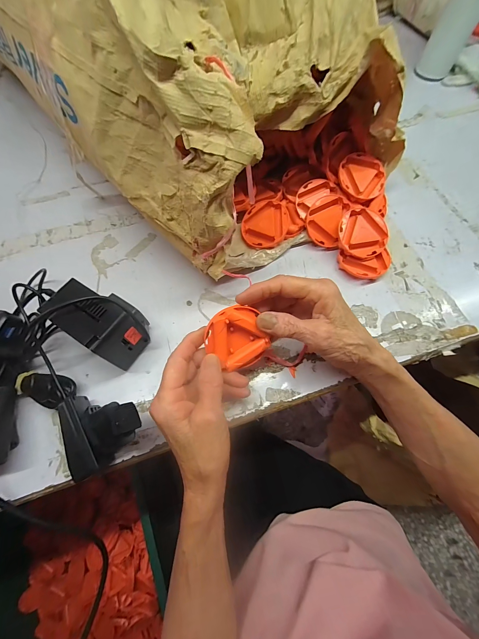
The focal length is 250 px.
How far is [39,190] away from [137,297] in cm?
26.1

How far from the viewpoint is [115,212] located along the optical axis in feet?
1.241

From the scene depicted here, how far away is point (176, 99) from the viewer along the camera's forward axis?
172 mm

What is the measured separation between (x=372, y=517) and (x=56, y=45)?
64.5 centimetres

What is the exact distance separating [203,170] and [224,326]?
12.6 centimetres

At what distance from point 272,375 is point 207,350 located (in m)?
0.084

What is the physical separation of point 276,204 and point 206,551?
1.240 feet

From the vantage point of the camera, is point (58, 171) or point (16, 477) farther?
point (58, 171)

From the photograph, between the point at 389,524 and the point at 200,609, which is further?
the point at 389,524

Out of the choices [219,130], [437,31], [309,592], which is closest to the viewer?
[219,130]

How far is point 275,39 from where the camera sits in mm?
253

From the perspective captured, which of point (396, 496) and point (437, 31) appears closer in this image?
point (437, 31)

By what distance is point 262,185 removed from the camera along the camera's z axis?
0.373 metres

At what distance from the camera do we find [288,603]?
0.264 metres

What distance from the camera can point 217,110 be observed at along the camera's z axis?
17.2 centimetres

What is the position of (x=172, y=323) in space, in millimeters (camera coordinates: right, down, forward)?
(-80, 5, 303)

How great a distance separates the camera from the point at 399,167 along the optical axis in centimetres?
41.8

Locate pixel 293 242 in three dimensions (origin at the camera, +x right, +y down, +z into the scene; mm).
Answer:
(72, -104, 343)

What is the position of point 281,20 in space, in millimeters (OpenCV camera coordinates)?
(41, -286, 243)

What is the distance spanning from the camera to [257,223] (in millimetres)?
340

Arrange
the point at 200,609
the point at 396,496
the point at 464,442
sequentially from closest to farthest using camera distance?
the point at 200,609 < the point at 464,442 < the point at 396,496

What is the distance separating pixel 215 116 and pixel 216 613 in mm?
406

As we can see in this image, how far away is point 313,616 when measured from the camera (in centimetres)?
25.2
